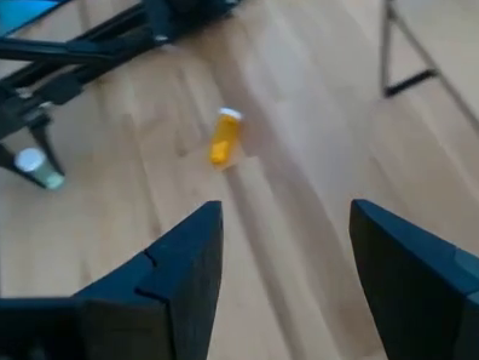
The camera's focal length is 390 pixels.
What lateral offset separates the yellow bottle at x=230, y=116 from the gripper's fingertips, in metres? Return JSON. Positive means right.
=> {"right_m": -0.040}
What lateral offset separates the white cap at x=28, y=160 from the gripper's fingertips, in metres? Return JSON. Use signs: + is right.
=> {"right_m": -0.278}
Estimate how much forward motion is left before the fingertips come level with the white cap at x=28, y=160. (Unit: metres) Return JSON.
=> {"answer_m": 0.327}
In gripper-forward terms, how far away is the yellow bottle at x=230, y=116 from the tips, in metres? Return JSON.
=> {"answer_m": 0.340}
